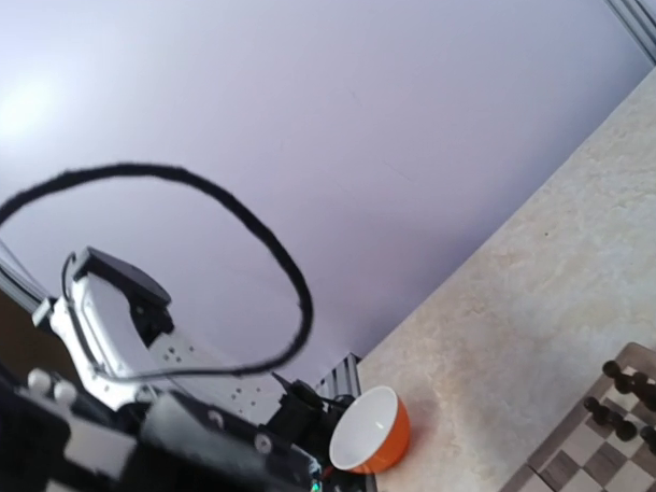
Is pixel (x=554, y=126) less than 20 inches from the camera? Answer: Nope
Which is nearer to the camera, would you say: pixel (x=276, y=282) or pixel (x=341, y=22)? Answer: pixel (x=341, y=22)
What is the distance between the camera and pixel (x=310, y=296) in inches? Answer: 36.4
I need to know if pixel (x=525, y=122) is closer than 80 inches to the camera. Answer: Yep
